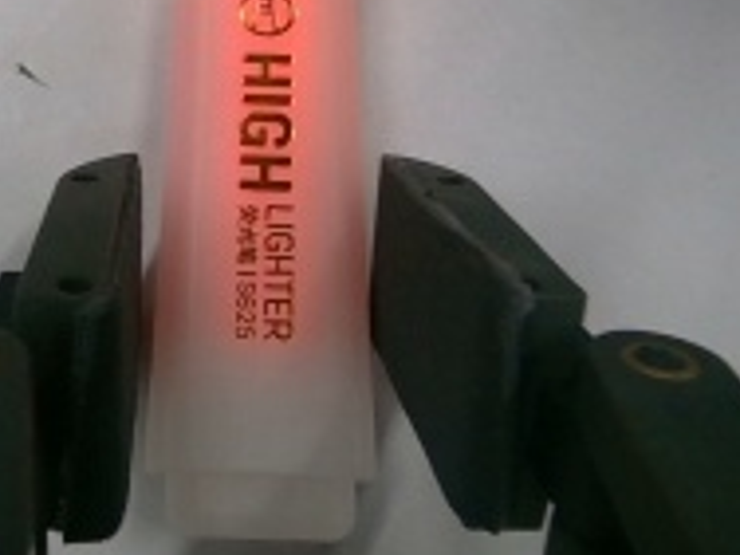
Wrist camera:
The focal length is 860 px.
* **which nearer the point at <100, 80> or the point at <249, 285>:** the point at <249, 285>
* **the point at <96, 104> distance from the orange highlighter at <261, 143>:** 0.034m
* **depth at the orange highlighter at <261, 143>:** 0.094m
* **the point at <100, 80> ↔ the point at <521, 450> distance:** 0.075m
